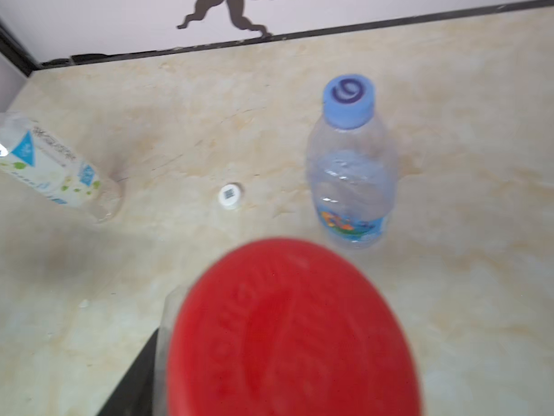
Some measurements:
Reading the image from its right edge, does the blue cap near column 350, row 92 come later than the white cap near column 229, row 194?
no

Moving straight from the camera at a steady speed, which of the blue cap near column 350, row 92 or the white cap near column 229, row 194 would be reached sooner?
the blue cap

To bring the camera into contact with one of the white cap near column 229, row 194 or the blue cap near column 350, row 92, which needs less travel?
the blue cap

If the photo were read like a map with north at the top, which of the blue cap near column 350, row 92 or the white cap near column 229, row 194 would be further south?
the white cap

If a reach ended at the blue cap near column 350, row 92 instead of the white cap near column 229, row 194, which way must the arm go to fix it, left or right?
left

